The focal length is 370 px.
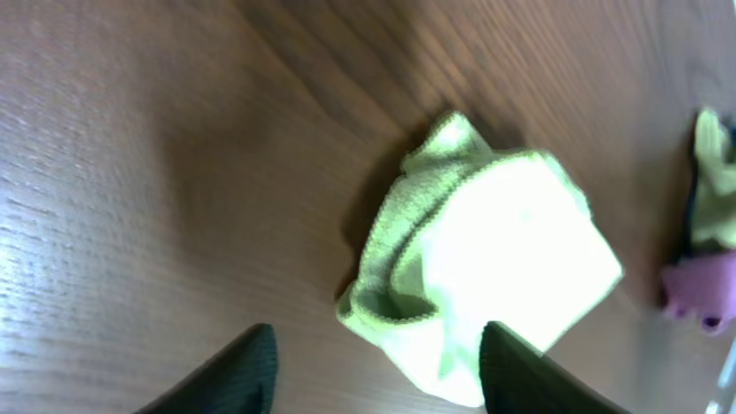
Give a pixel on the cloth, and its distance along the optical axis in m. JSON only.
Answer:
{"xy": [489, 270], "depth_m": 0.189}

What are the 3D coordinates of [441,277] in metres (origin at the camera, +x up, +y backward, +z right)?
(-0.034, -0.179, 0.034)

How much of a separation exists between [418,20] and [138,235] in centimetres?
15.6

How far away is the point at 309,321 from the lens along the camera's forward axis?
184 millimetres

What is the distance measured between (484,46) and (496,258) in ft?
0.389

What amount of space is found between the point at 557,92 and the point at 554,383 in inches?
9.52

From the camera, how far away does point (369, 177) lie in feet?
0.610

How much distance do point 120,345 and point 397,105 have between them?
15.6cm

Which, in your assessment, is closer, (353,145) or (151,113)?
(151,113)

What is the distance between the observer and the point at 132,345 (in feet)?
0.467

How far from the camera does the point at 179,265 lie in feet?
0.479

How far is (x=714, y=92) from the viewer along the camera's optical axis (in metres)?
0.416

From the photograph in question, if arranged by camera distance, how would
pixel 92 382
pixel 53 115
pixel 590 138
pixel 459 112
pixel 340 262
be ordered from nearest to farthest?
pixel 53 115, pixel 92 382, pixel 340 262, pixel 459 112, pixel 590 138

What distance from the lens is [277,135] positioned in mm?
156

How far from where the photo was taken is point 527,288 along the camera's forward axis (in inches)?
7.89

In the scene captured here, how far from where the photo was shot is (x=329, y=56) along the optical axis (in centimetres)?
16.1

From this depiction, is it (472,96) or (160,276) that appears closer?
(160,276)

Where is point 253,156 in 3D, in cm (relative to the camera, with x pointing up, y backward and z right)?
(2.1, -15.3, -4.8)
